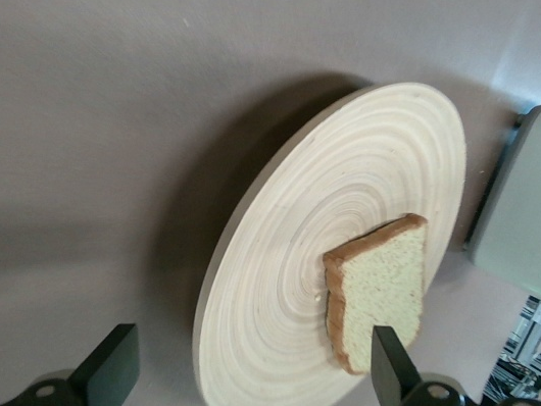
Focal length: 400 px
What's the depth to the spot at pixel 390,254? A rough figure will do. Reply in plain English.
From the viewpoint of this photo, the spot at pixel 390,254 is 0.35 m away.
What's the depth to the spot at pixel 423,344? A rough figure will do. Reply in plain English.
From the viewpoint of this photo, the spot at pixel 423,344 is 0.62 m away.
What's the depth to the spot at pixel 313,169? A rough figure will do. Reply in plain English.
From the viewpoint of this photo, the spot at pixel 313,169 is 0.26 m away.
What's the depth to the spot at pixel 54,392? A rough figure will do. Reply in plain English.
From the viewpoint of this photo, the spot at pixel 54,392 is 0.11 m away.
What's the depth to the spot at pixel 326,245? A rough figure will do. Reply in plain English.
From the viewpoint of this photo, the spot at pixel 326,245 is 0.32 m away.
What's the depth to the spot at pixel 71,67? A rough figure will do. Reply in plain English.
From the viewpoint of this photo, the spot at pixel 71,67 is 0.17 m away.
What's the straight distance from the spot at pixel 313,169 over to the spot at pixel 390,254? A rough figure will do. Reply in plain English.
In the real scene, the spot at pixel 313,169 and the spot at pixel 390,254 are separated by 0.13 m, point to point.
